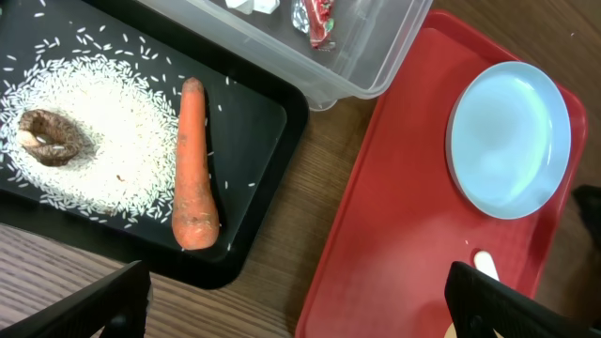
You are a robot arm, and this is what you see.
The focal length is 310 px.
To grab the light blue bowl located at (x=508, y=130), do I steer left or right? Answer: Right.
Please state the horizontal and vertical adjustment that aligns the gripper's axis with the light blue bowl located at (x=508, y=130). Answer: 25.8 centimetres to the right, then 5.0 centimetres down.
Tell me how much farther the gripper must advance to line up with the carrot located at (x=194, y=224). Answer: 13.0 centimetres.
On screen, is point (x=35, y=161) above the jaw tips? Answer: Yes.
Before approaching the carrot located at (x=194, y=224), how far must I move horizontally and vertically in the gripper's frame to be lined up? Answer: 8.5 centimetres to the left, then 7.6 centimetres down.
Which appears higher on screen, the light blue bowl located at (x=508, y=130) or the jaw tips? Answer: The light blue bowl located at (x=508, y=130).
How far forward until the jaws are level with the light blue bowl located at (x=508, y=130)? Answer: 29.0 centimetres.
